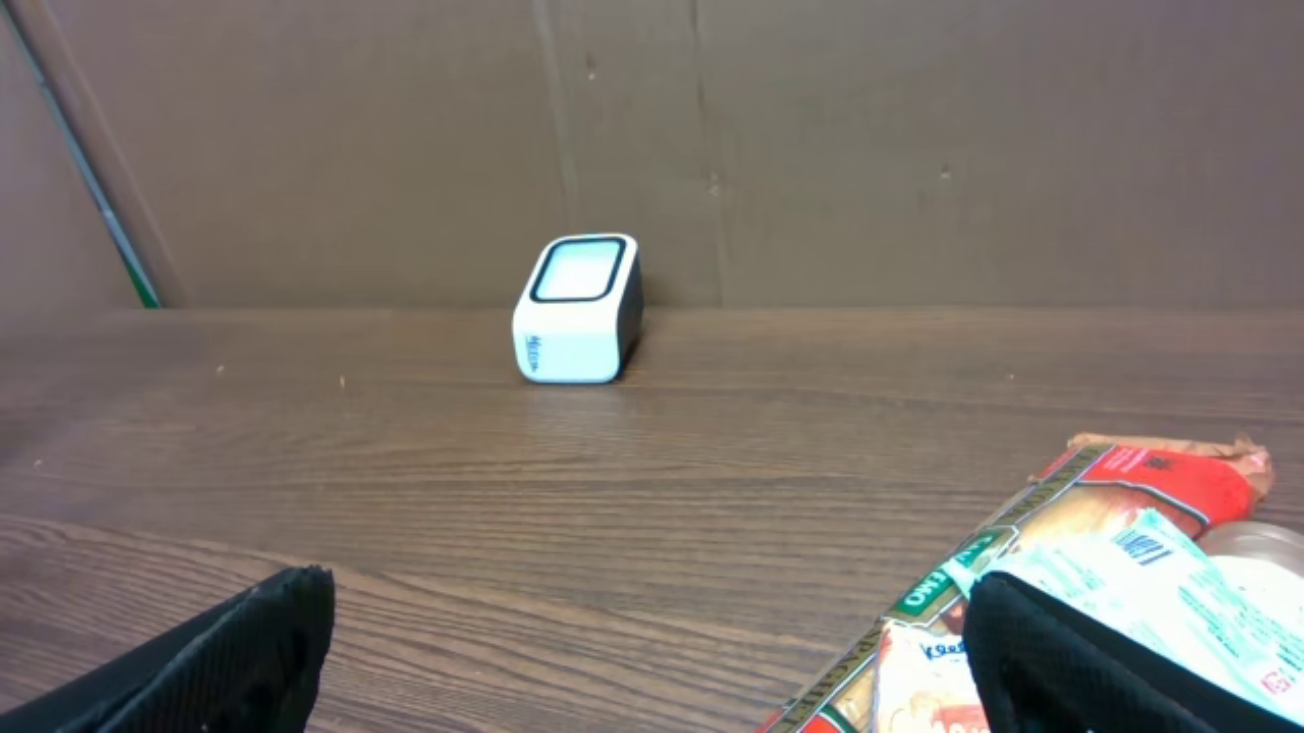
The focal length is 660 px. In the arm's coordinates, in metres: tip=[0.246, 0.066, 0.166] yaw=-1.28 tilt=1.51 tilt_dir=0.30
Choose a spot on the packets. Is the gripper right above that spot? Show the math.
Packets: at (1142, 560)
Where the gripper would land: below the image
Gap right in the image ≈ 0.158 m
Gap up in the image ≈ 0.104 m
Image right, in the arm's axes = (cos(yaw), sin(yaw)) = (cos(-1.28), sin(-1.28)) = (0.287, -0.958)
Image up, in the arm's axes = (-sin(yaw), cos(yaw)) = (0.958, 0.287)
Move = gap right * image right + gap up * image up = 0.158 * (0.287, -0.958) + 0.104 * (0.958, 0.287) = (0.145, -0.122) m
Goal = tip + move = (0.246, 0.066) + (0.145, -0.122) = (0.391, -0.056) m
Distance to move = sqrt(0.145^2 + (-0.122)^2) = 0.189 m
Lined up (within 0.02 m)? 0.189 >= 0.02, so no
